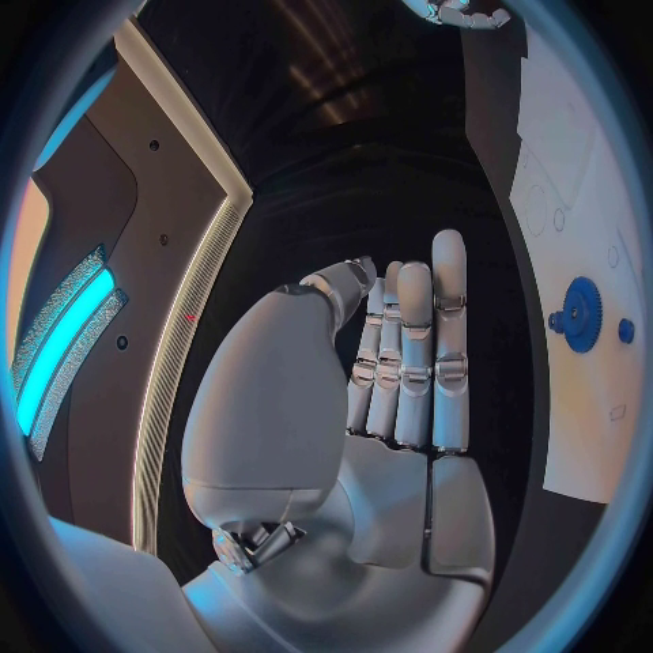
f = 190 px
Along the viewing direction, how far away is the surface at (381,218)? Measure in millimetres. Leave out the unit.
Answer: 818
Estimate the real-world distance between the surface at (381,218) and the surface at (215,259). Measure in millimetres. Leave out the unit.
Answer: 1251
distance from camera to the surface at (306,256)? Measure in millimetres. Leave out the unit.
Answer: 947
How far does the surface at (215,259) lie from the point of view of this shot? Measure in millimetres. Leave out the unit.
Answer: 1276
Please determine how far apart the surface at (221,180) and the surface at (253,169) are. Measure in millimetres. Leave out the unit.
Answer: 325
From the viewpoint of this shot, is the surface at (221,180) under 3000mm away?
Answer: Yes
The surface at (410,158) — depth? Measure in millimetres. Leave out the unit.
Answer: 852
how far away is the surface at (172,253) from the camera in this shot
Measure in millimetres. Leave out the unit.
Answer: 1021
